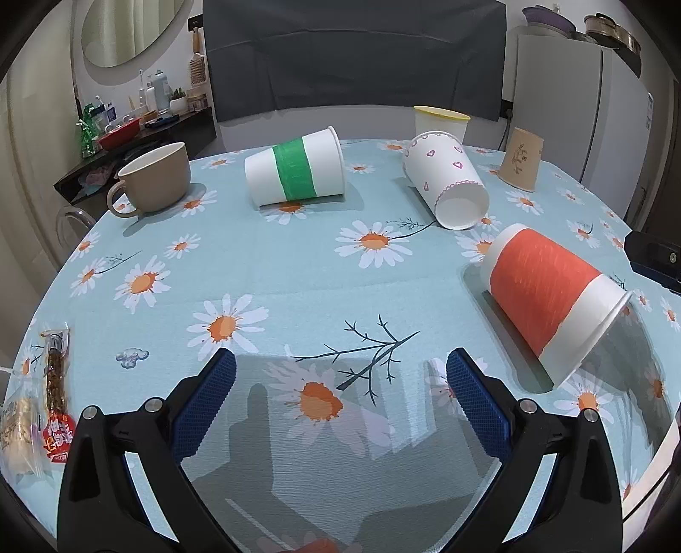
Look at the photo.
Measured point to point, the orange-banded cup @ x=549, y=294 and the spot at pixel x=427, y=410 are 8.6 cm apart.
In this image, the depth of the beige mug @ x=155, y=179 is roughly 23.6 cm.
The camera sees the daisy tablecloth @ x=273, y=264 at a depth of 19.3 cm.
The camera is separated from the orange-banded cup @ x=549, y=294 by 10.1 cm.
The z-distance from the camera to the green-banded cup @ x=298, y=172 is 22.2 cm.
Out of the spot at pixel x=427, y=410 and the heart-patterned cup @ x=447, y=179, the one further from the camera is the heart-patterned cup @ x=447, y=179.
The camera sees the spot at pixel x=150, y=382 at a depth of 11.9 cm.
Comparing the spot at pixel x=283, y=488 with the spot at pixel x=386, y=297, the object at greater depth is the spot at pixel x=386, y=297.
